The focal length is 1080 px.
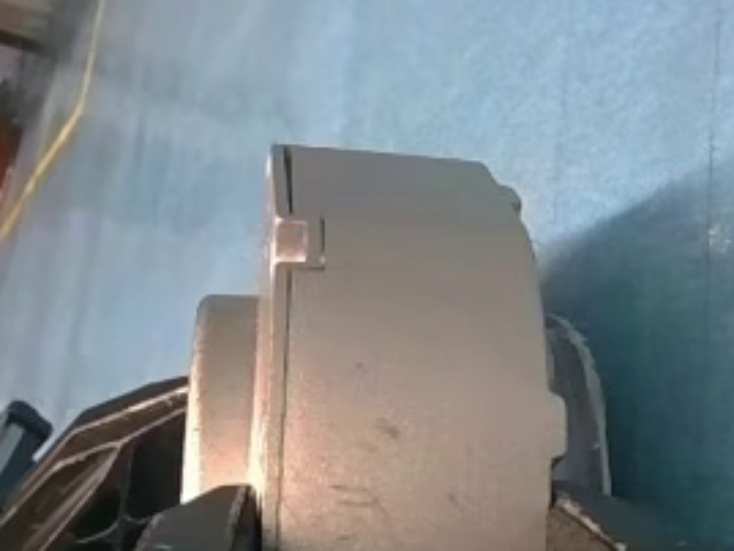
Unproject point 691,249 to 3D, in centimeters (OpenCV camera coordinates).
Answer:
(3.9, -0.3, 13.7)

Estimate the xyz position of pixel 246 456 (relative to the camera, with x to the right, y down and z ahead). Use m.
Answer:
(-0.011, 0.017, 0.099)

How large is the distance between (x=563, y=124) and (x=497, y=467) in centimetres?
9.0

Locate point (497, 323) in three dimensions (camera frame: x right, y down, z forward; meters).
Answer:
(0.012, 0.005, 0.101)

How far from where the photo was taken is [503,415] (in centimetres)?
9.6

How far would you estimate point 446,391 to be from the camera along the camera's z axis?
0.316ft

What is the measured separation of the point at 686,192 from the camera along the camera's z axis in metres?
0.141

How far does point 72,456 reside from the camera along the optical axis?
16.2cm

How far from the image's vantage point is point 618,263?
0.150m

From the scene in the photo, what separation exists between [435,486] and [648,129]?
0.077 metres

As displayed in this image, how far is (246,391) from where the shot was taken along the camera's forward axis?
105mm

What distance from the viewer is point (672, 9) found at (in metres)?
0.155

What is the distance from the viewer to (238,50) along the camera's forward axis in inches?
14.78

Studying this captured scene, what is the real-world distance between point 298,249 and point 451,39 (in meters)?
0.127

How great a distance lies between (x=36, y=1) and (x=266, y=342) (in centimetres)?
94.8

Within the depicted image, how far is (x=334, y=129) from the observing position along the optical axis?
274 mm

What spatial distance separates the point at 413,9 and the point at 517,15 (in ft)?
0.168
